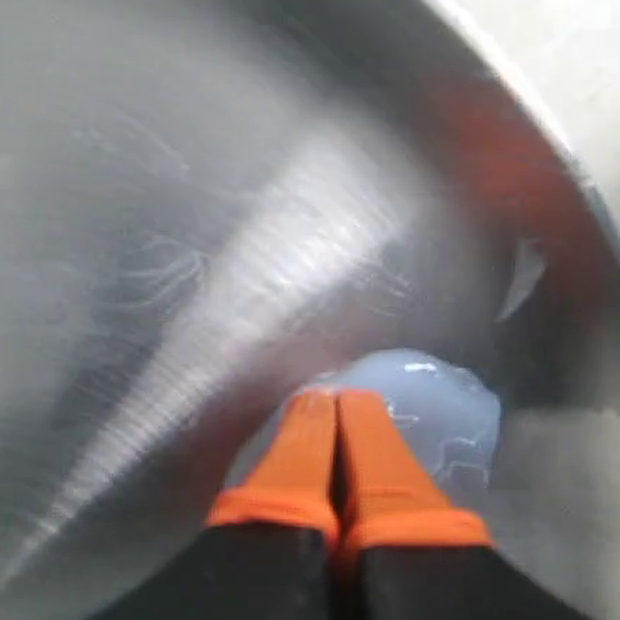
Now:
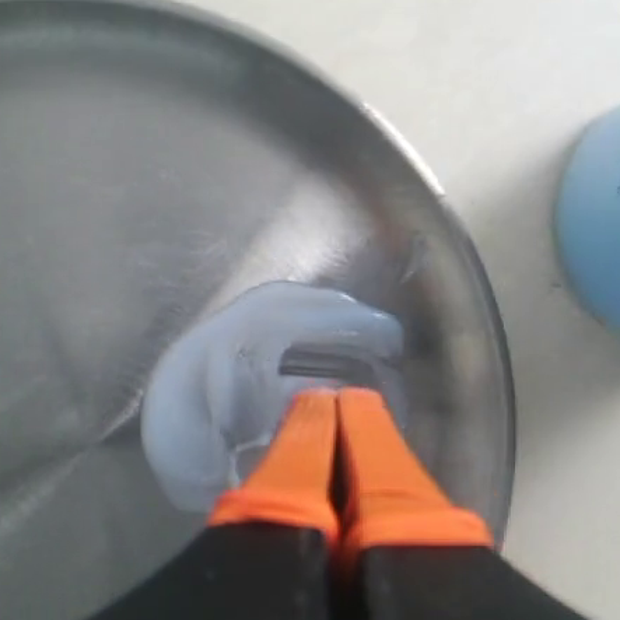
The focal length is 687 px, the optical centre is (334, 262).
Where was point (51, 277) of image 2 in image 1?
out of view
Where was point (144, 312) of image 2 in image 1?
[46, 382]
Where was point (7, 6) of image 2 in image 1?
out of view
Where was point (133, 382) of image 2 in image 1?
[28, 508]
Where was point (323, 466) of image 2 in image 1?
on the gripper
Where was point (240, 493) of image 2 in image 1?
on the gripper
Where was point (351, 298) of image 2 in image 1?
[414, 348]
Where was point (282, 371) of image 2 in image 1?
hidden
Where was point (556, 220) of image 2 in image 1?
out of view
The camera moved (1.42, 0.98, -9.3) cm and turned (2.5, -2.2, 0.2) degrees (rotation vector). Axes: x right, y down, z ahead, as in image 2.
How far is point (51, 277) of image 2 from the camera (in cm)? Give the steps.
In image 1: out of view, so can't triangulate
Depth ≈ 20.3 cm
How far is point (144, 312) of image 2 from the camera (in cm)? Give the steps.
In image 1: (46, 382)
Lens distortion: small
Corrected for the turn = (46, 382) rotated by (-2.5, 2.2, -0.2) degrees = (75, 412)
Disparity in y = 412 - 312 = 100 px
Pixels from centre = 412 - 262 = 150 px
Depth = (focal length * move down - pixels from centre * move ahead) / disparity = (687 * 0.98 - 150 * (-9.3)) / 100 = (673.26 - (-1395)) / 100 = 2068.26 / 100 = 20.7 cm
